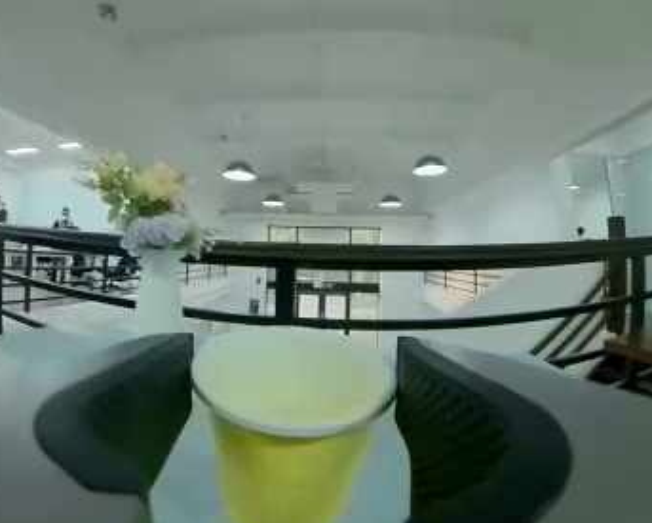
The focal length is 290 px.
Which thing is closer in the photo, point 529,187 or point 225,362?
point 225,362

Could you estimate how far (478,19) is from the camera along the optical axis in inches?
96.12

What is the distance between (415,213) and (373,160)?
1844 millimetres

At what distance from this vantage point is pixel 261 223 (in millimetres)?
7120

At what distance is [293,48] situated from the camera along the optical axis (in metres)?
3.06

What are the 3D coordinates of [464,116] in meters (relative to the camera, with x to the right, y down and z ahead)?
(2.556, -2.469, 4.518)

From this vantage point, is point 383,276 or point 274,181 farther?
point 383,276

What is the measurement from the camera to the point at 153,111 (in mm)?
3876

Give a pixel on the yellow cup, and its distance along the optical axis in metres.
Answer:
(293, 444), 0.074 metres

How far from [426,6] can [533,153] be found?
2.33 metres

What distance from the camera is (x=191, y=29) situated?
249.8 centimetres

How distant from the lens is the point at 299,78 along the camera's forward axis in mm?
3698

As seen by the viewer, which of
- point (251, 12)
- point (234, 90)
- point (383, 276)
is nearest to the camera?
point (251, 12)

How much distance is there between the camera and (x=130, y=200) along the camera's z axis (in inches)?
15.60

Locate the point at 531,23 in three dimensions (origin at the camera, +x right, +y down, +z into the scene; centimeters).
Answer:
(258.3, -264.7, 234.8)

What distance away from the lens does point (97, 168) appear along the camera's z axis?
0.37 metres

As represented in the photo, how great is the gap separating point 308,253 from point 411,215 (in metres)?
6.59

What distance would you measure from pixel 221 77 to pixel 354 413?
15.257 feet
